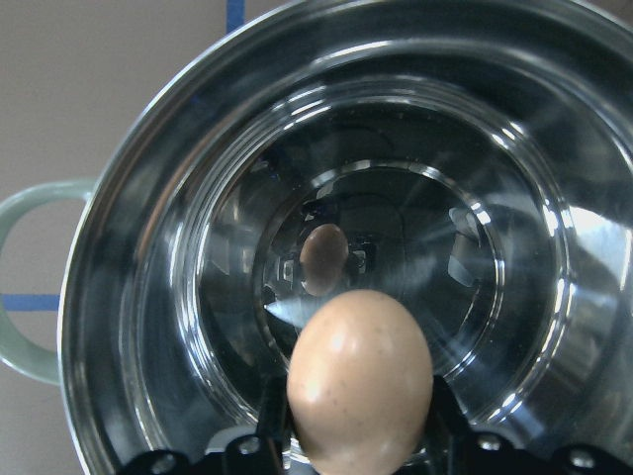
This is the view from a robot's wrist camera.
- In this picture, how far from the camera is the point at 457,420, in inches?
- 4.9 in
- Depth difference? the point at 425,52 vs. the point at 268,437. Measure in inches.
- 1.9 in
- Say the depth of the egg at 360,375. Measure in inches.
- 4.9 in
